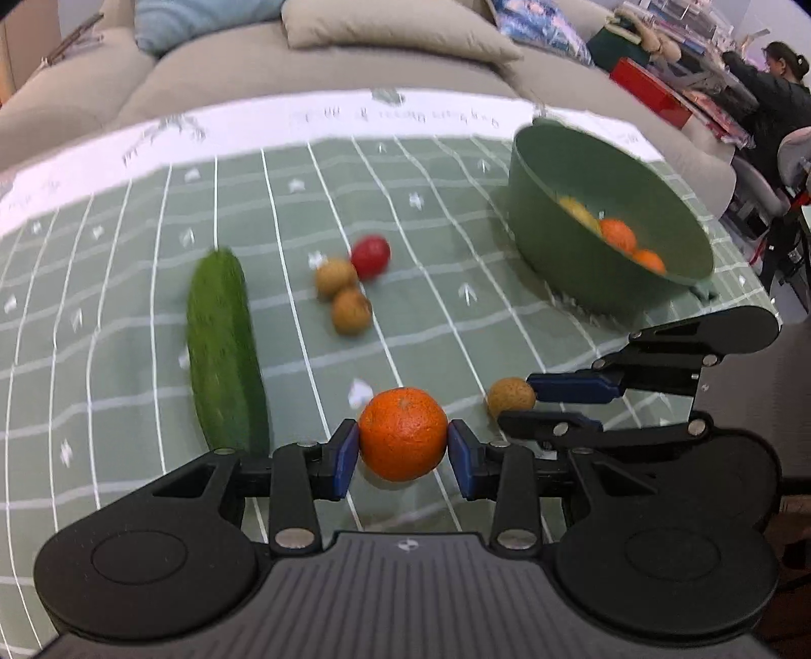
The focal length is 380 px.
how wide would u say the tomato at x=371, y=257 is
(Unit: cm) 2.7 centimeters, roughly.
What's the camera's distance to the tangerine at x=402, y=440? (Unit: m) That's 0.140 meters.
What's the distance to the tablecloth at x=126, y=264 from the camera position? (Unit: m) 0.221 meters or so.
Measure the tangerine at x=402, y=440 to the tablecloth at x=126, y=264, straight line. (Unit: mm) Roughly 241 millimeters.
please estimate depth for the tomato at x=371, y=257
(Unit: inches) About 9.4 inches from the camera.
